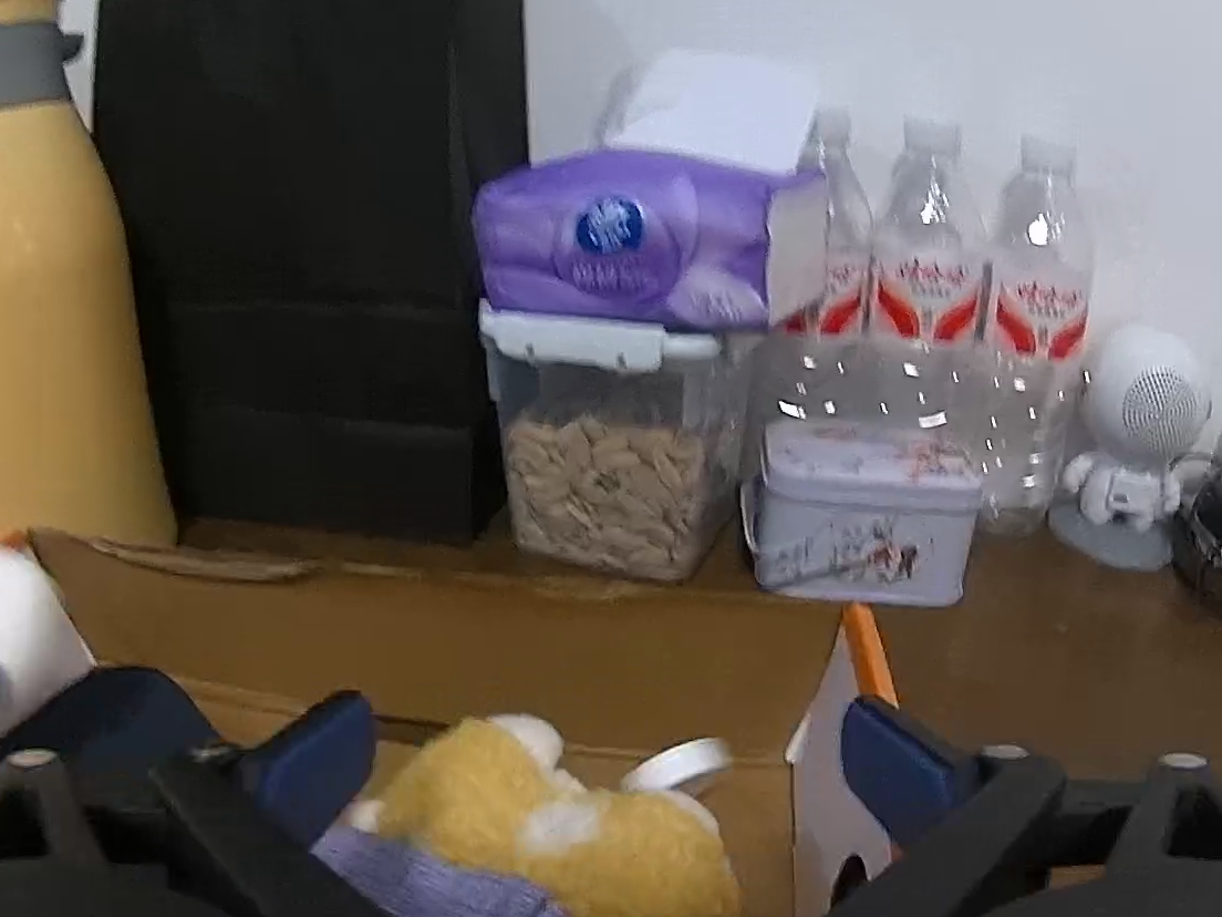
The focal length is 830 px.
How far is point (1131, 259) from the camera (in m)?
0.407
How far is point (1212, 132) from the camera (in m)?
0.359
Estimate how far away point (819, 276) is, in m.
0.370
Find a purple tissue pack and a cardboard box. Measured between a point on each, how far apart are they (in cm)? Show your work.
Purple tissue pack: pixel (654, 237), depth ≈ 32.0 cm
Cardboard box: pixel (439, 631), depth ≈ 27.1 cm
Difference in the image plane ≈ 16.8 cm
Depth difference = 32.0 − 27.1 = 4.9 cm
Distance = √(difference in the image plane² + depth difference²) = √(16.8² + 4.9²) = 17.5 cm
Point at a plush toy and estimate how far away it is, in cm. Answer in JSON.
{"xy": [637, 856], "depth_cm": 17.3}
